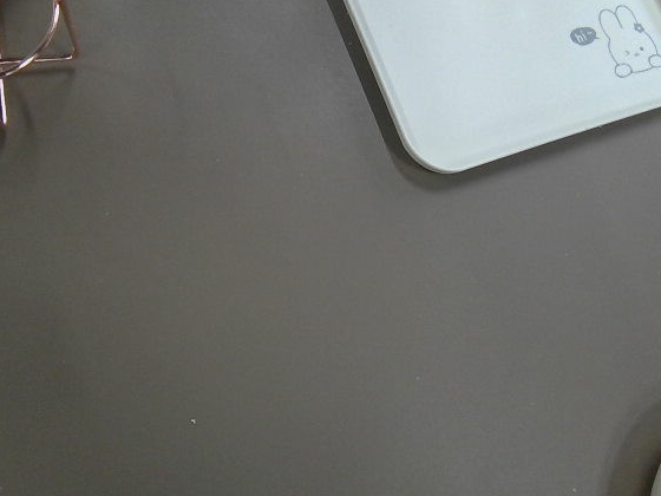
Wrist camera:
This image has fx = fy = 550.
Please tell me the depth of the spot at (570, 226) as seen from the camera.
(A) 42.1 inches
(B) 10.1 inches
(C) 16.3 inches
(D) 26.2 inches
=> (C)
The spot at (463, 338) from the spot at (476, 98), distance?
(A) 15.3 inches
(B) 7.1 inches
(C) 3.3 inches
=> (B)
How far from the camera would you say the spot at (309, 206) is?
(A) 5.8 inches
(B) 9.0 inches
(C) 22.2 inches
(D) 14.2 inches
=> (D)
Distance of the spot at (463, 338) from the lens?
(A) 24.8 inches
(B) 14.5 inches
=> (B)
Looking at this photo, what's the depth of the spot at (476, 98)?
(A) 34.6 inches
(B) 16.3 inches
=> (B)
